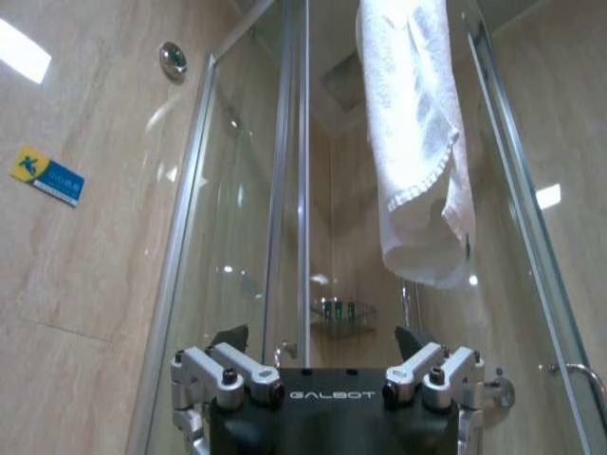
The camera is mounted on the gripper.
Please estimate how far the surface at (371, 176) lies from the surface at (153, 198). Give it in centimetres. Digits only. 103.9
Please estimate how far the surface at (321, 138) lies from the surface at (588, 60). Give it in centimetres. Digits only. 112.2
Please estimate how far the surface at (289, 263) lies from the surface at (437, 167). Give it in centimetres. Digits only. 29.1
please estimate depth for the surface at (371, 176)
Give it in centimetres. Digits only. 155.9
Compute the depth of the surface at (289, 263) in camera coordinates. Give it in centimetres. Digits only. 59.2
